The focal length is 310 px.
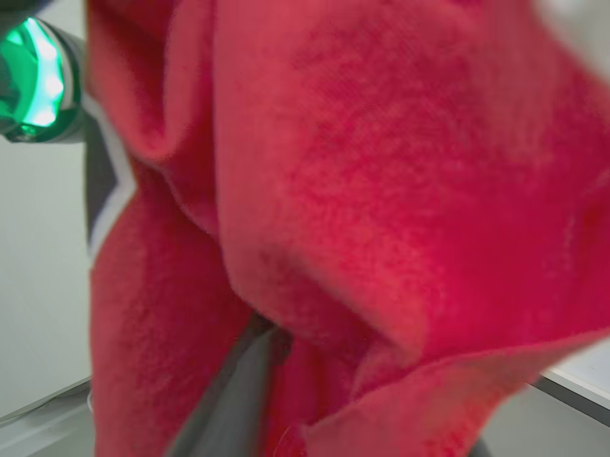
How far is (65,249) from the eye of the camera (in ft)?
1.91

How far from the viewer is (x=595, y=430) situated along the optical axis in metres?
0.47

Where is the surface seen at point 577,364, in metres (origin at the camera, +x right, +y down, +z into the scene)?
(0.537, 0.267, 0.528)

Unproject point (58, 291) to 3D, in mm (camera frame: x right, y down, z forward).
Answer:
(-434, 111, 578)

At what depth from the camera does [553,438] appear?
1.579 feet

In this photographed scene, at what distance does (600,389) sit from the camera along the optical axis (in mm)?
497

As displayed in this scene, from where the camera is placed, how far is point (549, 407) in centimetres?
53.5

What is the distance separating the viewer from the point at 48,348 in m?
0.57

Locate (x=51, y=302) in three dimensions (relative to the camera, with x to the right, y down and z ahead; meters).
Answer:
(-0.444, 0.131, 0.573)

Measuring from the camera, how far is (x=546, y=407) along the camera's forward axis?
53.6cm

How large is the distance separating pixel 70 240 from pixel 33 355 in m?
0.21

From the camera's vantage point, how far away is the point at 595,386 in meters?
0.51

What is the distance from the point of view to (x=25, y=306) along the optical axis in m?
0.55
